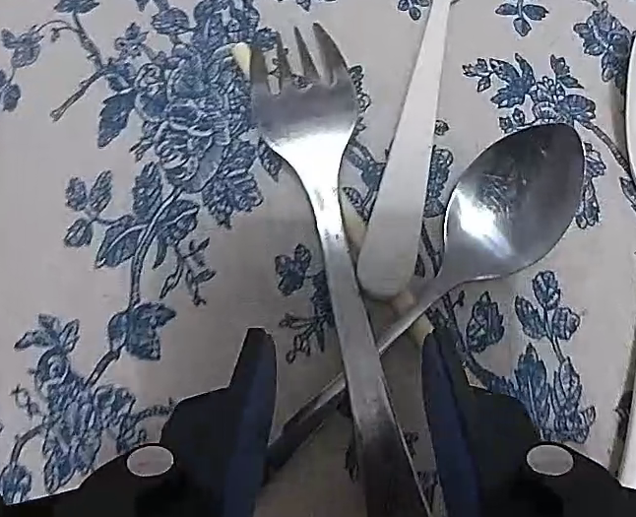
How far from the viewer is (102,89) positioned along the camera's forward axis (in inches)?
6.85

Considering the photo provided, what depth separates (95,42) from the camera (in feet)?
0.591

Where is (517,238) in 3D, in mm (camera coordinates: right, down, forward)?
(49, -4, 144)

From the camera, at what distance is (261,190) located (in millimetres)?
162

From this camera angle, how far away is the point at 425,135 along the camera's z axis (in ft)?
0.537

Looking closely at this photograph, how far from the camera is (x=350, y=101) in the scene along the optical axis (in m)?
0.165

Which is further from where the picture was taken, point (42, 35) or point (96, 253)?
point (42, 35)

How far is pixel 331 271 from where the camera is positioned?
15.3 centimetres

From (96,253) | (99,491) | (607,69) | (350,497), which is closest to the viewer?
(99,491)

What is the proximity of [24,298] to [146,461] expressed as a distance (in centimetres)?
8.9

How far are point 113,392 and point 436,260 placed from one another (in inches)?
3.51

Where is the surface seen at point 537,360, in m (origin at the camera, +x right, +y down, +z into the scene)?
(0.055, 0.027, 0.146)

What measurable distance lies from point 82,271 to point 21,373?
33mm

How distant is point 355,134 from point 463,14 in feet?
0.198

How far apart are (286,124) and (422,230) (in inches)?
1.87

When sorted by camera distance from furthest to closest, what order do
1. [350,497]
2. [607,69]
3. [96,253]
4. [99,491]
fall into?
1. [607,69]
2. [96,253]
3. [350,497]
4. [99,491]

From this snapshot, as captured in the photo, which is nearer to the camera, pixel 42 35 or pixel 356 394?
pixel 356 394

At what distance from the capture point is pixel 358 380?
0.144 meters

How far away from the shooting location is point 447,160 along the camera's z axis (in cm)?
16.5

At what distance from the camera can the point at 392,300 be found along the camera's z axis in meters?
0.151

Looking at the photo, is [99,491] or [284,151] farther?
[284,151]

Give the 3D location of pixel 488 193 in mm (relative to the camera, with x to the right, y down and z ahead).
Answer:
(42, -16, 144)

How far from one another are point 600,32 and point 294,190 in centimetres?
12.0
